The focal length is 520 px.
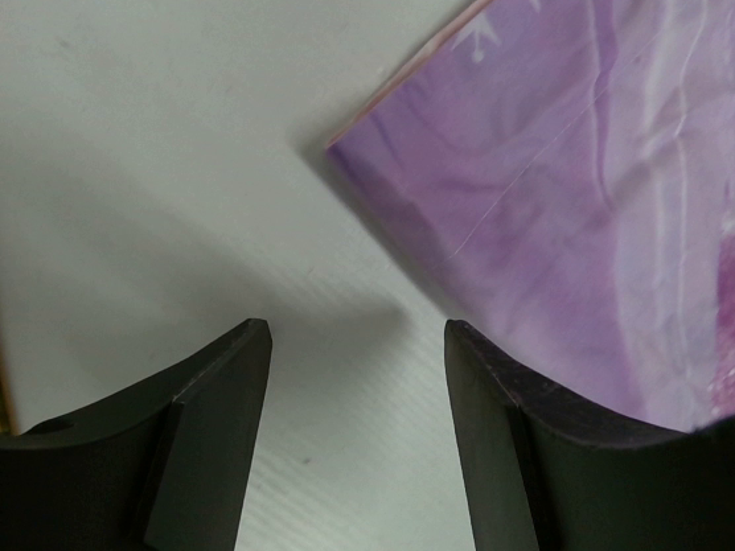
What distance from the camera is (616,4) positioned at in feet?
0.50

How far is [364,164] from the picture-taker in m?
0.13

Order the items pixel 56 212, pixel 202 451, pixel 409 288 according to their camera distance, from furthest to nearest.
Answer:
pixel 409 288
pixel 56 212
pixel 202 451

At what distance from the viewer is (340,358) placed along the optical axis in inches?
6.09

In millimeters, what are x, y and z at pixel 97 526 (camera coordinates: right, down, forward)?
(-32, 29, 61)

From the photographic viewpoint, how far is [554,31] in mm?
148

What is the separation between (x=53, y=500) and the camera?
53mm

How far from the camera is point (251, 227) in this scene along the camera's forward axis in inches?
5.59

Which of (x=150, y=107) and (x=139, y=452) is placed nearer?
(x=139, y=452)

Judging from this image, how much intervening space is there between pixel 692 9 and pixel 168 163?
16.4 centimetres

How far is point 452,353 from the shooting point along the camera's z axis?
5.33 inches

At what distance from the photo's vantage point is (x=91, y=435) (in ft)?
0.22

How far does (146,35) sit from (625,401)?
17.7 centimetres

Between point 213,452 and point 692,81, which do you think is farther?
point 692,81

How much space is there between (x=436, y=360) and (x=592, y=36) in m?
0.11

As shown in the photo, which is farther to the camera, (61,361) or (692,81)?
(692,81)

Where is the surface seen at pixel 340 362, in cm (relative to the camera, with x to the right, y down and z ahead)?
(-0.8, 2.6, 15.5)

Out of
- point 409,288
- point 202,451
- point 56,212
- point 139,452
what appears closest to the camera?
point 139,452

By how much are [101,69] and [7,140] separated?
0.03 meters

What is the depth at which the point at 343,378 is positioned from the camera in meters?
0.16

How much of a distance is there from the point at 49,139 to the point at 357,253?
0.274 feet

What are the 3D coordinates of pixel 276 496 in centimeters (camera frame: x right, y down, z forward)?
(-2.7, 6.7, 15.6)
